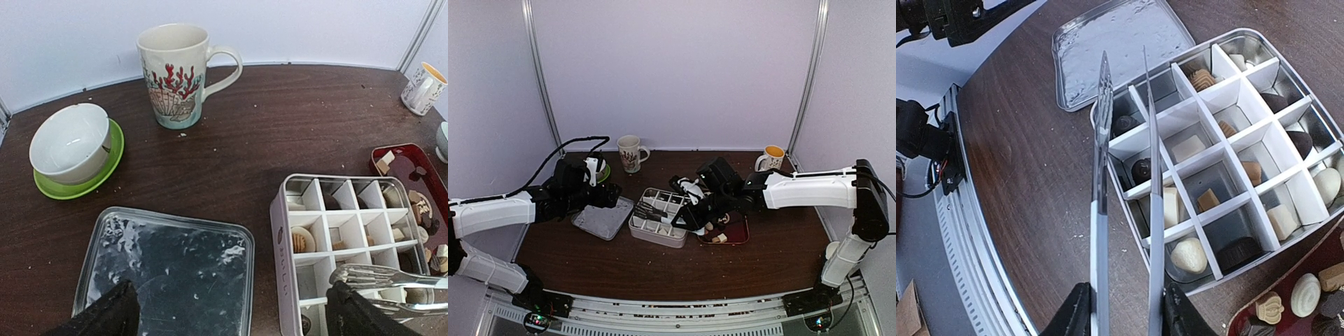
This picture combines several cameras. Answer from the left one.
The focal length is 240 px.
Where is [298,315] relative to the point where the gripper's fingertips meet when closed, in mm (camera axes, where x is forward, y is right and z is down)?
(81, 59, 69)

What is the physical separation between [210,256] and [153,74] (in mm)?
225

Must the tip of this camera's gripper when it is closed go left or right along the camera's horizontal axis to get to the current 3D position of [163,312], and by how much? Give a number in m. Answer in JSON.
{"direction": "left", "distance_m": 0.070}

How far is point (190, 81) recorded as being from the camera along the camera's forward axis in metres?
0.278

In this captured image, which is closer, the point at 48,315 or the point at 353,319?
the point at 353,319

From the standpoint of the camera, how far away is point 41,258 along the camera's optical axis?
0.218 meters

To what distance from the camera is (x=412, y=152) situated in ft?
1.222

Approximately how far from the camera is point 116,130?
1.037 ft

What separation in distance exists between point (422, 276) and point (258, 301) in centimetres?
19.9

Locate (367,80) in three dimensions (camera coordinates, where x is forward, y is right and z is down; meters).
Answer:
(0.511, 0.359, -0.246)

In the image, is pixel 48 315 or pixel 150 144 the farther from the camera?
pixel 150 144

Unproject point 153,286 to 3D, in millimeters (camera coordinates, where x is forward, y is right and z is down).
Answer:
(225, -82, 120)

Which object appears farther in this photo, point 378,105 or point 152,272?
point 378,105

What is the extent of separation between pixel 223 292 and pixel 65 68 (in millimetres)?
486

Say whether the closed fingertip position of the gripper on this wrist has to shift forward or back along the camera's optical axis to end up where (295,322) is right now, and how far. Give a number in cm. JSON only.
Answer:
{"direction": "forward", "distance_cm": 8.2}

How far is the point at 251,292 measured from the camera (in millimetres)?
231

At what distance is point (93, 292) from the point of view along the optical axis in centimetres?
21.0

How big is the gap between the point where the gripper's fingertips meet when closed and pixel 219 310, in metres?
0.154

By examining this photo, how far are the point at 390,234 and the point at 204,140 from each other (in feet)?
0.927

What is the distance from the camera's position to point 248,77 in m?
0.446

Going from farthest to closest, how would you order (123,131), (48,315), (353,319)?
(123,131) → (48,315) → (353,319)

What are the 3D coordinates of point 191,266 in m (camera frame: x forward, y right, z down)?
(0.242, -0.043, 0.100)

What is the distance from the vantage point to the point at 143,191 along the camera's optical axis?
288 mm

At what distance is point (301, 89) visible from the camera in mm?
443

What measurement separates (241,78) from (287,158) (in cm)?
20.9

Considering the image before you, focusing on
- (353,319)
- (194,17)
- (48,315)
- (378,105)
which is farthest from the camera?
(378,105)

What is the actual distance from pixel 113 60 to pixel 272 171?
0.374m
